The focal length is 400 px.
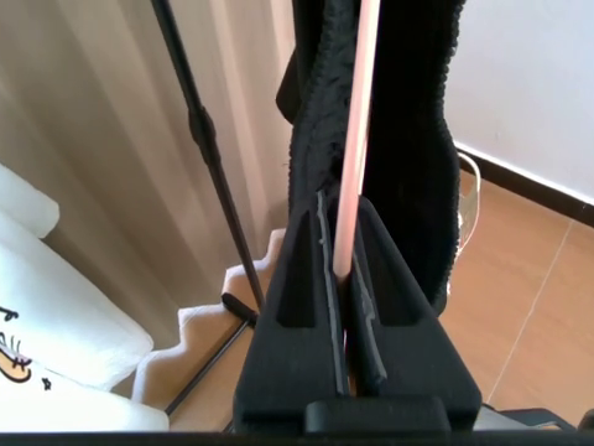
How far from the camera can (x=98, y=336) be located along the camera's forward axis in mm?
722

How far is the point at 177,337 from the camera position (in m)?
1.185

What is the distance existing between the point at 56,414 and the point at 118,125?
44.9 centimetres

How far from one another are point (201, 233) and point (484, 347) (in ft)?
2.819

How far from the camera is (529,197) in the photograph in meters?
1.403

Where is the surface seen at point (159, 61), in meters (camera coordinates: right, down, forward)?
(-0.249, -0.295, 0.736)

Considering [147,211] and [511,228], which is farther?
[511,228]

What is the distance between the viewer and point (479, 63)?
123.3 cm

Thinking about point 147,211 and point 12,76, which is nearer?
point 12,76

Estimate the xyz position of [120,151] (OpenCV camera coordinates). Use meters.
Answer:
(-0.319, -0.130, 0.738)

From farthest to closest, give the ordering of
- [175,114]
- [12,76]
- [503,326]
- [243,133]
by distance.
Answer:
[503,326], [243,133], [175,114], [12,76]

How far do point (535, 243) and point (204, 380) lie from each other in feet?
3.707

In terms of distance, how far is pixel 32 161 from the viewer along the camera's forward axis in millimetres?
630

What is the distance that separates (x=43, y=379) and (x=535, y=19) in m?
1.319

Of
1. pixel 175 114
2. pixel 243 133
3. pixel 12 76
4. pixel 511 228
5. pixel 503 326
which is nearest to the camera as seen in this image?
pixel 12 76

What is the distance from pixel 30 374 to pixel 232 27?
68.1 centimetres

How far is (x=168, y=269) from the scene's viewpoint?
1.074 m

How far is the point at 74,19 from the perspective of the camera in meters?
0.553

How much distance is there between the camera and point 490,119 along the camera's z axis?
52.22 inches

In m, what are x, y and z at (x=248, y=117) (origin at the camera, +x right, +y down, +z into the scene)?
(-0.117, -0.262, 0.996)

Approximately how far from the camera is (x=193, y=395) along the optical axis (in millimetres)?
1121

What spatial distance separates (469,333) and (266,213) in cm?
71.5
